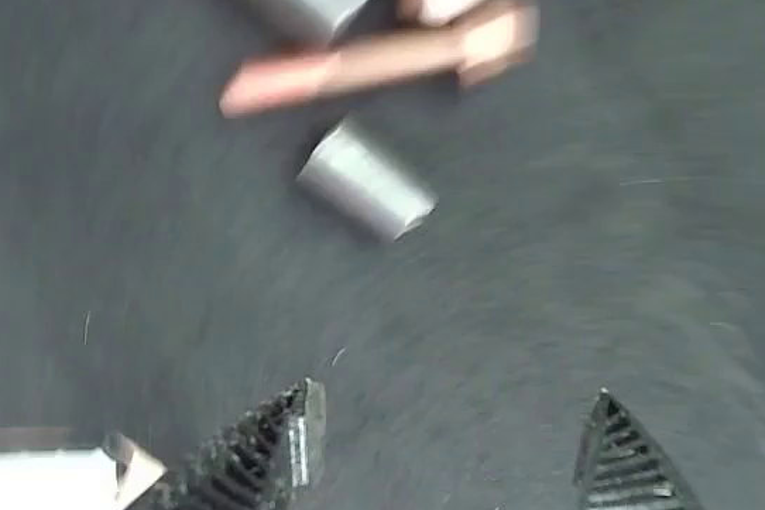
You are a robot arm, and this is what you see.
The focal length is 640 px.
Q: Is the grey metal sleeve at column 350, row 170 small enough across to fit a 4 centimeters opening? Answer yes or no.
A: Yes.
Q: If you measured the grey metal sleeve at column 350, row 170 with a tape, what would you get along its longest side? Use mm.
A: Roughly 39 millimeters.
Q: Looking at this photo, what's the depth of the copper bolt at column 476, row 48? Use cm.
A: Roughly 16.9 centimeters.
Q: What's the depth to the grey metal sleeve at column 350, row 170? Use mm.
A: Roughly 190 millimeters.
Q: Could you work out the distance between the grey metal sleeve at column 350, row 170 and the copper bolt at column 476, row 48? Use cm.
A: Roughly 4.8 centimeters.
